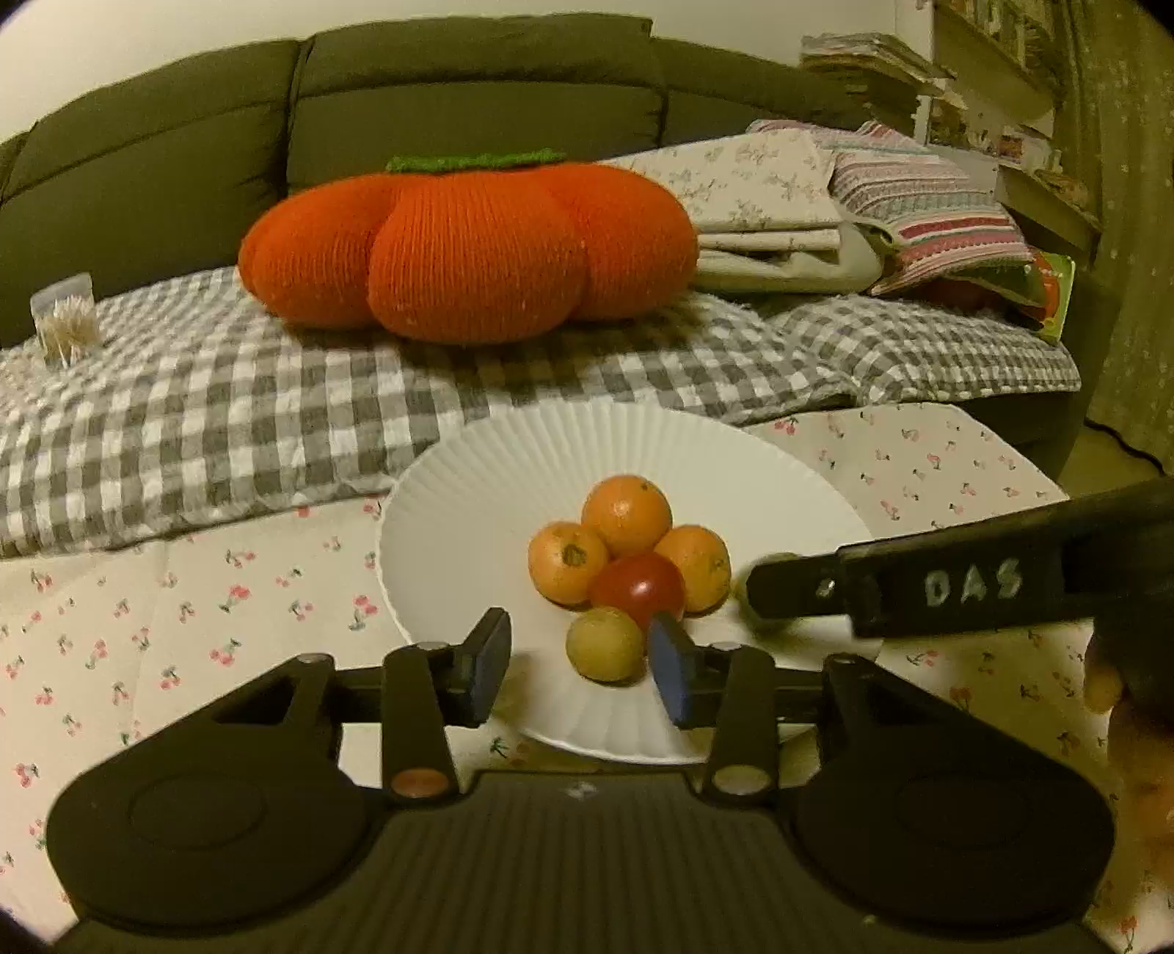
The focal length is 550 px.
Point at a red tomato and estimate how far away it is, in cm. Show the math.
Location: (637, 586)
Edges: (605, 570), (683, 607)
Size in the image = sqrt((683 - 605)^2 + (607 - 570)^2) = 86 px
Real size ≈ 3.2 cm
Distance = focal length * real size / size in the image = 550 * 3.2 / 86 = 20.5 cm
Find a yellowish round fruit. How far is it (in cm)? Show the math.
Location: (606, 644)
Edges: (605, 607), (605, 685)
Size in the image = 685 - 607 = 78 px
Real size ≈ 2.6 cm
Distance = focal length * real size / size in the image = 550 * 2.6 / 78 = 18.3 cm
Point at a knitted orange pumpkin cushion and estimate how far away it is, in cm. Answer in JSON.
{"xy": [469, 249], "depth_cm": 27.1}
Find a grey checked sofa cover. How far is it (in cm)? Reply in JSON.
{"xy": [220, 419], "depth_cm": 26.3}
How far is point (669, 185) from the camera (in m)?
0.568
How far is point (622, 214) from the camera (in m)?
0.316
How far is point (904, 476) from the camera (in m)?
0.330
